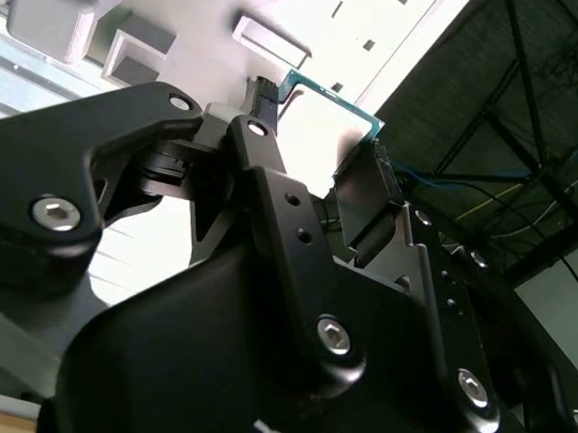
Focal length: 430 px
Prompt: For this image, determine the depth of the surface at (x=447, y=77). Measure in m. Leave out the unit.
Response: 1.18

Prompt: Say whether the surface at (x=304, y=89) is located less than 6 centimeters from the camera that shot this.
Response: no

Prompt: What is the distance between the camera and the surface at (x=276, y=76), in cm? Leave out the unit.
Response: 33

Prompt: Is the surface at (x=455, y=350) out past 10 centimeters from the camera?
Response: no

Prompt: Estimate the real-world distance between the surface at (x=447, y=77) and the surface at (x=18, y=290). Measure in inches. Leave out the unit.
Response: 51

